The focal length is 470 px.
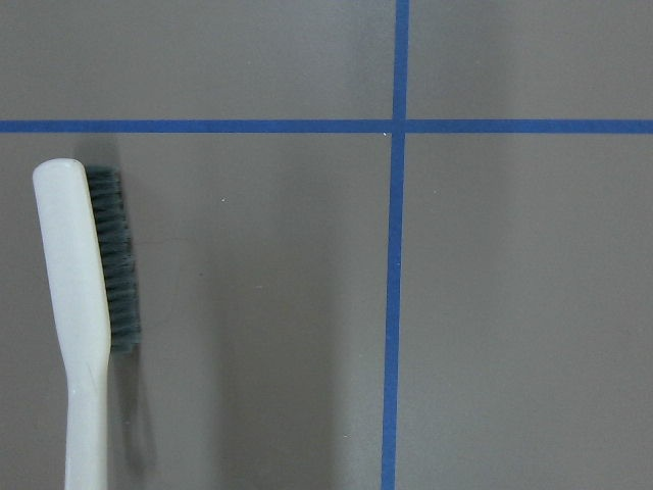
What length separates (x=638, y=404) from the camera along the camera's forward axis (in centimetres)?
32.9

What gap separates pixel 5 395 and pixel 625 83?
0.531 metres

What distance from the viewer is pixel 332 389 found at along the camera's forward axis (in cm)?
35.3

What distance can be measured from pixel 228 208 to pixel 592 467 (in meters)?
0.324

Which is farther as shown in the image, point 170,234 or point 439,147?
point 170,234

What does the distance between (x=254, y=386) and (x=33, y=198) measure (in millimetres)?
234

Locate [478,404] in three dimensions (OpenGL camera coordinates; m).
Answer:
(0.109, -0.117, -0.341)

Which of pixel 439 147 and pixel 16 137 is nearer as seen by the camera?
pixel 439 147

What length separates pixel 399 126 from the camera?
0.348 metres

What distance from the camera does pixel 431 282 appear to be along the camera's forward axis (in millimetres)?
346

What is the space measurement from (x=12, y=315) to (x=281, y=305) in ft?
0.731

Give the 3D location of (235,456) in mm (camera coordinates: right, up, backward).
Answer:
(-71, -163, -361)

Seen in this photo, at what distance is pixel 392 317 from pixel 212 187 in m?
0.169

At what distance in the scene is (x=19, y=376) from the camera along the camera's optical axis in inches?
15.03

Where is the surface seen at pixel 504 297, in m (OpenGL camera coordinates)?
(0.127, -0.039, -0.340)

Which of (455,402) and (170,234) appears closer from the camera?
(455,402)

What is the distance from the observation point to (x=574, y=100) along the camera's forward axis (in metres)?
0.335

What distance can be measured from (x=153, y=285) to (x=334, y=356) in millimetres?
152

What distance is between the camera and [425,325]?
1.135ft

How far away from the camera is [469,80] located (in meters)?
0.343

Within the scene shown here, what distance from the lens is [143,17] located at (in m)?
0.371
